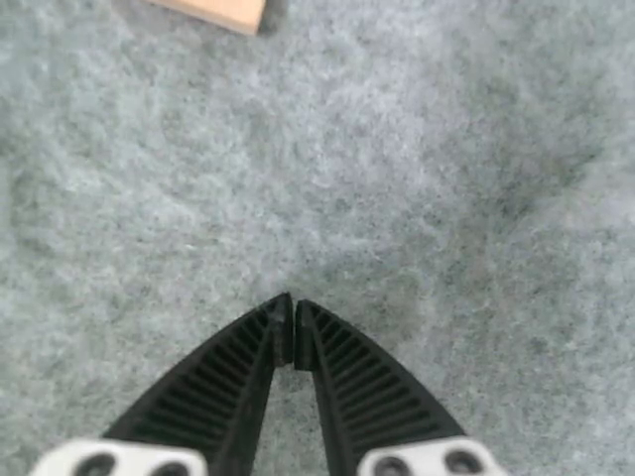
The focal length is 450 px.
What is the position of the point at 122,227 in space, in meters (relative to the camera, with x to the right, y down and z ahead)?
(-0.053, -0.001, 0.127)

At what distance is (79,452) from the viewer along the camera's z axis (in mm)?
71

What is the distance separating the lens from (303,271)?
5.26 inches

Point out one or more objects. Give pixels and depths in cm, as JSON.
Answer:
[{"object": "grey mat", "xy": [446, 149], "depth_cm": 13.4}]

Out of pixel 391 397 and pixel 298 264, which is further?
pixel 298 264

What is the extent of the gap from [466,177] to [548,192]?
27 mm

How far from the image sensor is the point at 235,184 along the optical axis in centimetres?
13.0

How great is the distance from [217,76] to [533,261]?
110mm

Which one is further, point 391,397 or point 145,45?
point 145,45

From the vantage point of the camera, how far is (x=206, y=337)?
0.132m

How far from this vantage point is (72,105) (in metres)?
0.123

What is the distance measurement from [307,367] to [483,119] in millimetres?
88

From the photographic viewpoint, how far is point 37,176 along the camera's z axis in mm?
123

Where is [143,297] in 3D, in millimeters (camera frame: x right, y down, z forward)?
(-48, 18, 129)

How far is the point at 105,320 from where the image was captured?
129 mm

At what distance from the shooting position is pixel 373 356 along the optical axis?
0.101 m

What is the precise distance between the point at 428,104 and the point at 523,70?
29 millimetres
